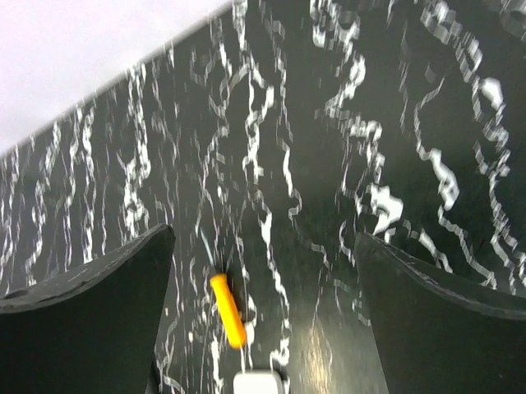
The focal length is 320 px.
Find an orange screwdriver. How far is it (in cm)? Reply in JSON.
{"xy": [236, 334], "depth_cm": 32.6}
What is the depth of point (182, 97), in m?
0.472
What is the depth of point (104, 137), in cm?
55.3
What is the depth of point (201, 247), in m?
0.391
